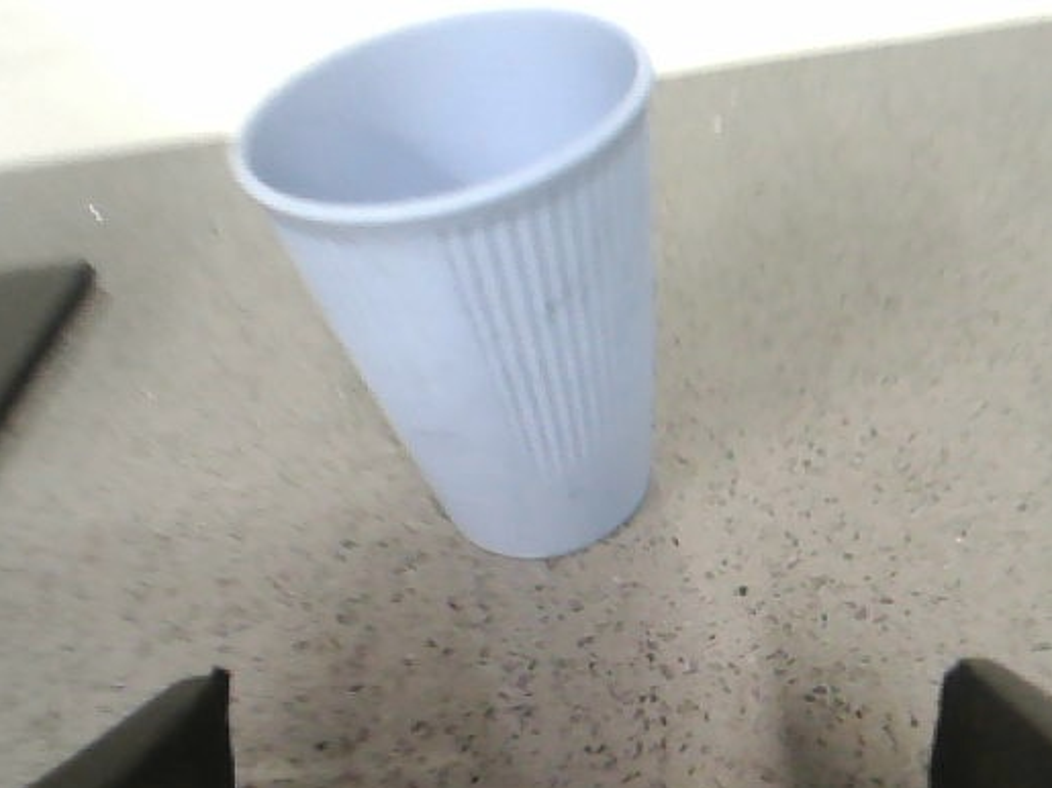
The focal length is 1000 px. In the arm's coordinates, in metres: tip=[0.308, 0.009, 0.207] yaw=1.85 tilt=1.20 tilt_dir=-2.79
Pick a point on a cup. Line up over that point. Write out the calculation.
Cup: pixel (446, 174)
Spot straight below the gripper: below the image
Gap right in the image ≈ -0.031 m
Gap up in the image ≈ 0.154 m
Image right, in the arm's axes = (cos(yaw), sin(yaw)) = (cos(1.85), sin(1.85)) = (-0.276, 0.961)
Image up, in the arm's axes = (-sin(yaw), cos(yaw)) = (-0.961, -0.276)
Move = gap right × image right + gap up × image up = -0.031 × (-0.276, 0.961) + 0.154 × (-0.961, -0.276) = (-0.139, -0.072) m
Goal = tip + move = (0.308, 0.009) + (-0.139, -0.072) = (0.169, -0.063) m
Distance to move = √((-0.139)² + (-0.072)²) = 0.157 m
Lined up before moving (within 0.02 m)? 0.157 ≥ 0.02, so no
